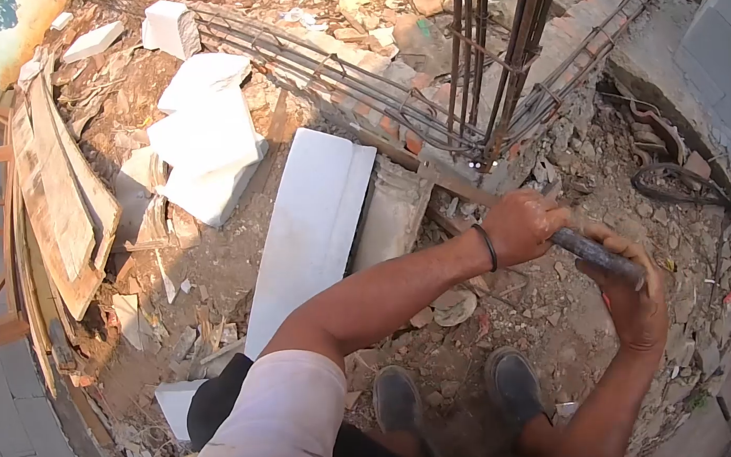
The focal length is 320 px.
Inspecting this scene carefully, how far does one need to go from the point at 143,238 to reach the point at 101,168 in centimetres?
34.4

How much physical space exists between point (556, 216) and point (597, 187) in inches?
19.71

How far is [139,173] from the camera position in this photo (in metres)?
0.802

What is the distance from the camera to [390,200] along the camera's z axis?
72.7 cm

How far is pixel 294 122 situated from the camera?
34.63 inches

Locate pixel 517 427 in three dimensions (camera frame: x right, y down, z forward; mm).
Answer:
(280, 376, 471)

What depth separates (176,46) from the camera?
813 mm

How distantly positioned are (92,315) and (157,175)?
2.180ft

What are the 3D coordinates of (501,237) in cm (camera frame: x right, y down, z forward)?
(15.9, 1.1, 35.4)

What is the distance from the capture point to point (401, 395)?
59.0cm

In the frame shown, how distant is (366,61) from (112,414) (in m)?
1.694

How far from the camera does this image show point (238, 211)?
0.820m

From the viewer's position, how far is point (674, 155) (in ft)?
1.733

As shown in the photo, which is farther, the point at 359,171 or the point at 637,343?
the point at 359,171

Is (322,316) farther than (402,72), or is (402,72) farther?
(402,72)

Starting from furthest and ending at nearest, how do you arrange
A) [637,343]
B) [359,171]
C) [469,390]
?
[359,171], [469,390], [637,343]

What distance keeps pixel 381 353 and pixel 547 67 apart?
76.9 cm

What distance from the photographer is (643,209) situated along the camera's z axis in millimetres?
564

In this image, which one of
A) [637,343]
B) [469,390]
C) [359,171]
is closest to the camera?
[637,343]

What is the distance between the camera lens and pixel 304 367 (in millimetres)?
262

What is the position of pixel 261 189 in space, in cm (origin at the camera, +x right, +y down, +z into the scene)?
(-27.6, -10.3, 82.2)

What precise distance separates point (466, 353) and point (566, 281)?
27.0cm
